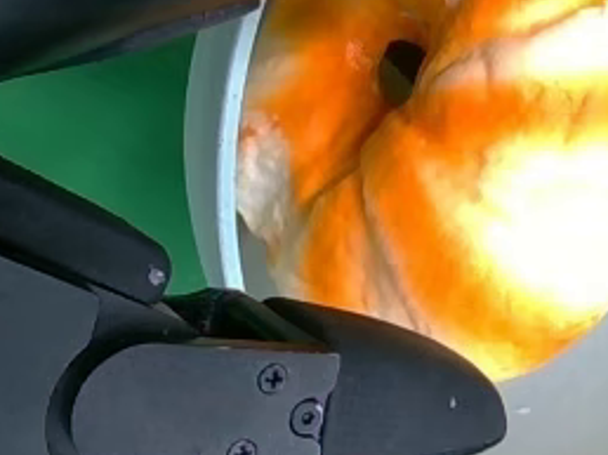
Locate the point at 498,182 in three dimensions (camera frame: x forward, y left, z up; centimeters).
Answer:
(15.9, -3.3, 0.8)

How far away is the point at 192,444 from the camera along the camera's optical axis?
0.382 ft

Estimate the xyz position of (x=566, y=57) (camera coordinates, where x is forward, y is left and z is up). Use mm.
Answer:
(160, -46, 29)

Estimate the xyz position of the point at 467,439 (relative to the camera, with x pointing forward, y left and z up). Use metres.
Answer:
(0.144, -0.026, -0.033)

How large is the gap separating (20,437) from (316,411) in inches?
1.53

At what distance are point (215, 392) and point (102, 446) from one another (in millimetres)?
15

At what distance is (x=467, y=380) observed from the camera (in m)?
0.142

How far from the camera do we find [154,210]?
0.272 m

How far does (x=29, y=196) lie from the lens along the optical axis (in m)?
0.113

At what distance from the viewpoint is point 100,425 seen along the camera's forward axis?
0.110m

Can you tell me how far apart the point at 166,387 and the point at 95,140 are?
0.526 ft

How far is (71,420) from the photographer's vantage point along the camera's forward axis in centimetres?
10.8

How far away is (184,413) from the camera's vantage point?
115 mm

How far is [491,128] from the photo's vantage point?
6.23 inches

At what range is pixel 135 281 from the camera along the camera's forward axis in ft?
0.395
